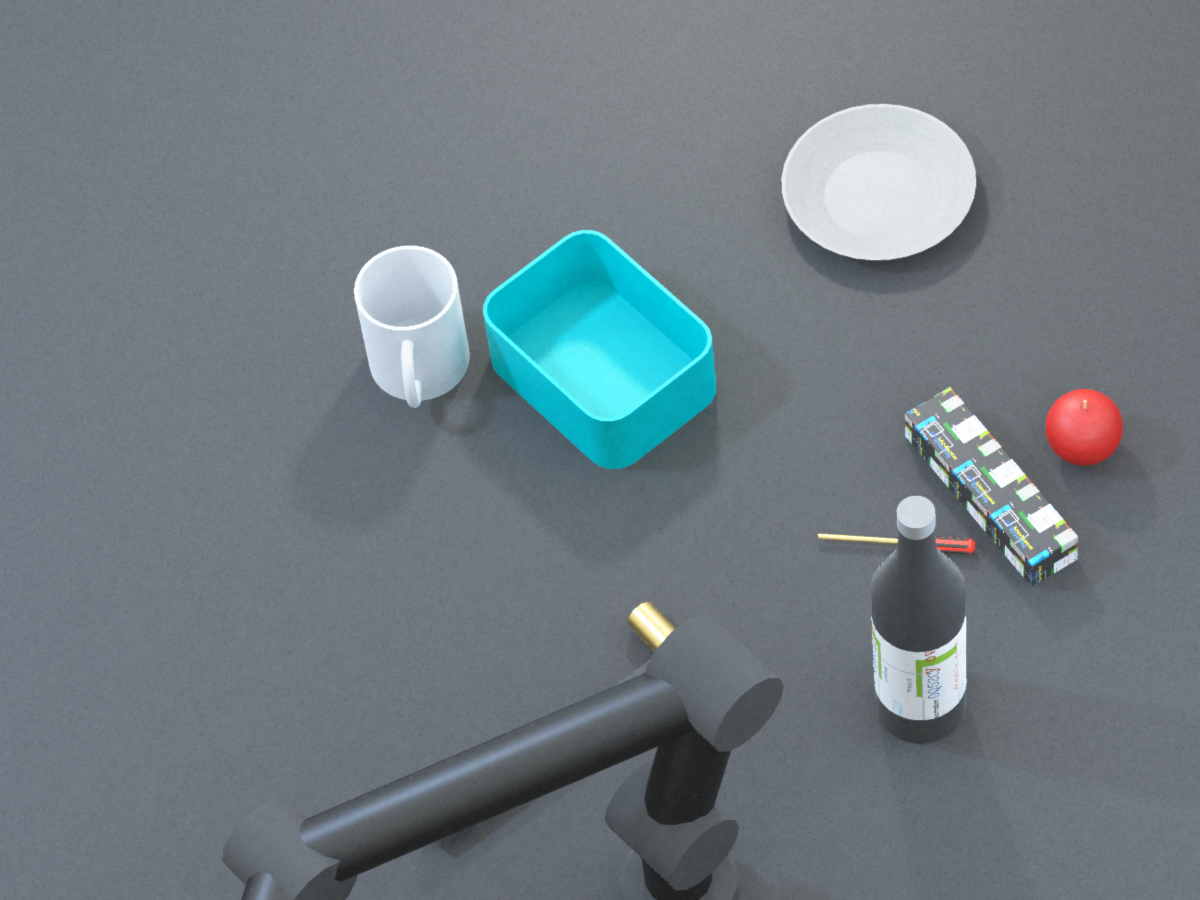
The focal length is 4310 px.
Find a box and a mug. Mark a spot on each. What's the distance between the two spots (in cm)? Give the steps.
Box: pixel (991, 486), depth ~ 367.9 cm
Mug: pixel (412, 323), depth ~ 386.0 cm
Gap across the image ~ 52.2 cm
Depth gap = 386.0 - 367.9 = 18.1 cm
Straight-line distance = sqrt(gap across the image**2 + depth gap**2) = sqrt(52.2**2 + 18.1**2) = 55.2 cm
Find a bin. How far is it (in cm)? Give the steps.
Position in the image: (600, 349)
Opposite edges: (518, 272), (683, 424)
Size in the image = sqrt((683 - 518)**2 + (424 - 272)**2) = 224 px
Real size ~ 19.9 cm
Depth = focal length * real size / size in the image = 4310 * 19.9 / 224 = 382.9 cm
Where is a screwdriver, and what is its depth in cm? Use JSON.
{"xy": [941, 542], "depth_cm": 368.2}
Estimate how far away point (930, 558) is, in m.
3.396
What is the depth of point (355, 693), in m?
3.658
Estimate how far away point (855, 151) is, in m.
3.926
